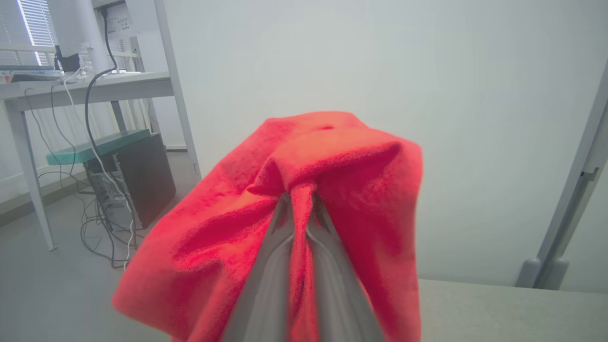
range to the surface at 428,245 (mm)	636
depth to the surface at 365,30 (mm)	478
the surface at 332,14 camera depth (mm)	478
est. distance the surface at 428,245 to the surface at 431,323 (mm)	342
